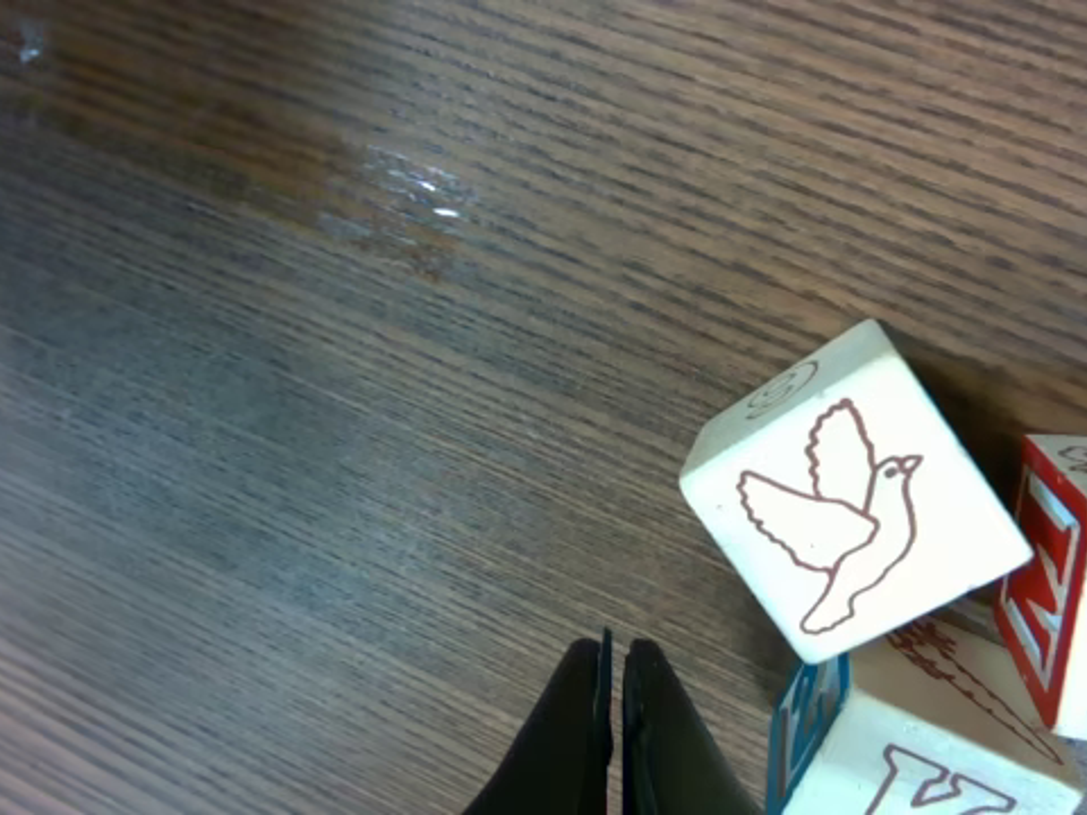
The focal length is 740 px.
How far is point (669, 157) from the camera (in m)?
0.108
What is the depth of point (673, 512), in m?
0.122
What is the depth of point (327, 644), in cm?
14.6
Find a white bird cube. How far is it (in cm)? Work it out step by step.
Pixel: (836, 490)
Opposite edges: (743, 575), (951, 434)
Apparent span = sqrt((951 - 743)**2 + (575 - 434)**2) = 251 px
Actual span ~ 2.9 cm
Depth = focal length * actual span / apparent span = 740 * 2.9 / 251 = 8.5 cm
